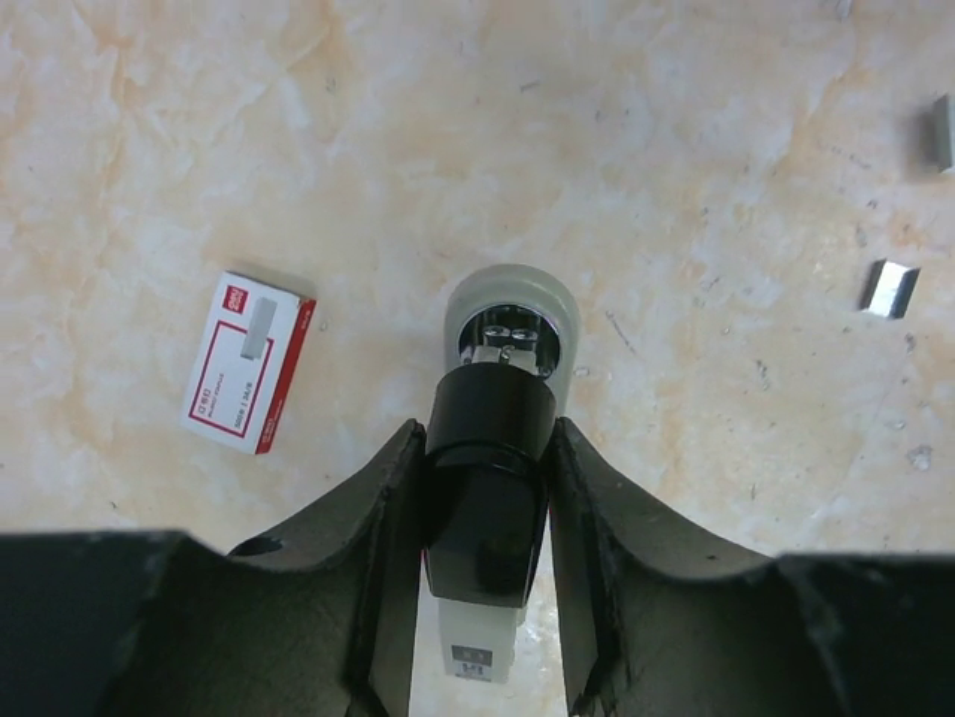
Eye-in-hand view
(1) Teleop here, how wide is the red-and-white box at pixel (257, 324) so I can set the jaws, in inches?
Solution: I'd put it at 1.5 in.
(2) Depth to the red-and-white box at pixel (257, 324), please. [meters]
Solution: The depth is 0.236 m.
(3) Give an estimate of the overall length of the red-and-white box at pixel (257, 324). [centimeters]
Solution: It's about 6.7 cm long.
